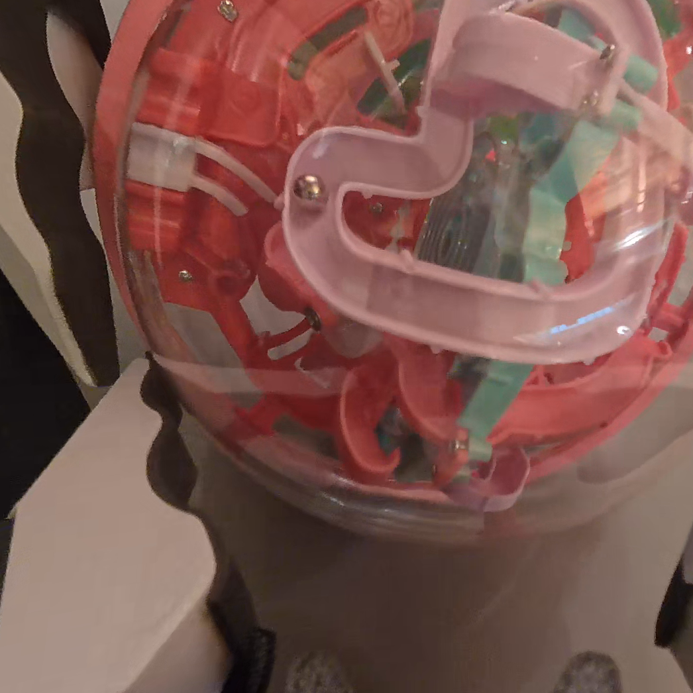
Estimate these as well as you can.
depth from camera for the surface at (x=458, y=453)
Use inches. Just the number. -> 3.4
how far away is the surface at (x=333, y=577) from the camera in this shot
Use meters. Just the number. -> 0.170
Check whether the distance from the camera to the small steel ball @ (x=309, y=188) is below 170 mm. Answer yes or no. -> yes
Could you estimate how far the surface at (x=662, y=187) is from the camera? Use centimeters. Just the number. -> 7.8
